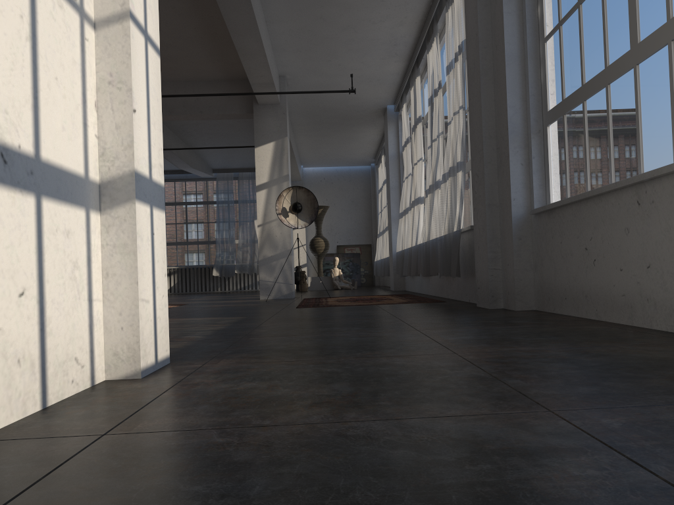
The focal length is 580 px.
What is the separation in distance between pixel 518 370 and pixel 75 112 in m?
1.81

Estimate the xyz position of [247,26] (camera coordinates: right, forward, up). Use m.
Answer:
(-1.40, 7.15, 2.93)

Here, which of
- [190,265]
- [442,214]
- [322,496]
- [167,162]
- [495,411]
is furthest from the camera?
[190,265]

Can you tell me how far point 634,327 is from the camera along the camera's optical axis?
10.9 ft

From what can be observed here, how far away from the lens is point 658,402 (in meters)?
1.52

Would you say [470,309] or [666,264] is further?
[470,309]

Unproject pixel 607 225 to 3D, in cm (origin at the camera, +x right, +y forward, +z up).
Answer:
(157, 371, 25)

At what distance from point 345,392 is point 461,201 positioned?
4.94 meters

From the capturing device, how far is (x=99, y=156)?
2230 millimetres

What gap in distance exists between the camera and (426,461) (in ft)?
3.66

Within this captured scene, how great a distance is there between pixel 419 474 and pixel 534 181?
4346mm

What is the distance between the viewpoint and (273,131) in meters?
10.4

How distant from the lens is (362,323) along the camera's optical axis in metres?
4.33

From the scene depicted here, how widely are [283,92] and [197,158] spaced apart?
26.3 ft

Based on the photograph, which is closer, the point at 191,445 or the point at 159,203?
the point at 191,445

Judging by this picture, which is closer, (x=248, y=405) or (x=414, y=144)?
(x=248, y=405)

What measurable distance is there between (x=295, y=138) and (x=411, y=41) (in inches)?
256

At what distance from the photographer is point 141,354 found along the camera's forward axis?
2241mm

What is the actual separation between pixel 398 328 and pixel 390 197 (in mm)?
8902

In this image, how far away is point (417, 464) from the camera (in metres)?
1.10

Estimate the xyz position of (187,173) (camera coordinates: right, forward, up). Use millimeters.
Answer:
(-5609, 18789, 2946)

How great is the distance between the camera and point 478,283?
5803mm

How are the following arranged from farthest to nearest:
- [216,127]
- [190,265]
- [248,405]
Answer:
[190,265] → [216,127] → [248,405]
